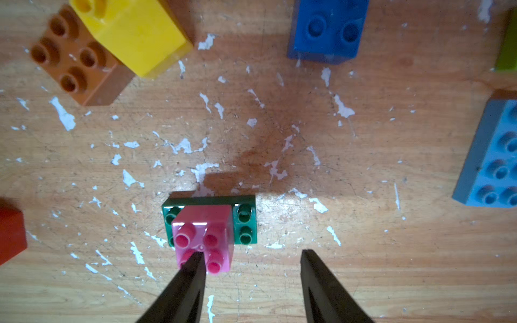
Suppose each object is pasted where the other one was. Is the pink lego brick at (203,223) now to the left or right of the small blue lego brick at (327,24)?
Right.
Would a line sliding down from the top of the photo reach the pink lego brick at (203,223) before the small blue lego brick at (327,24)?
No.
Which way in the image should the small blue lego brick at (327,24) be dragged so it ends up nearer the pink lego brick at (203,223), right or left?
Left.
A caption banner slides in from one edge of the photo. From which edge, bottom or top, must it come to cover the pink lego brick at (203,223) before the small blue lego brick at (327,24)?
Bottom.
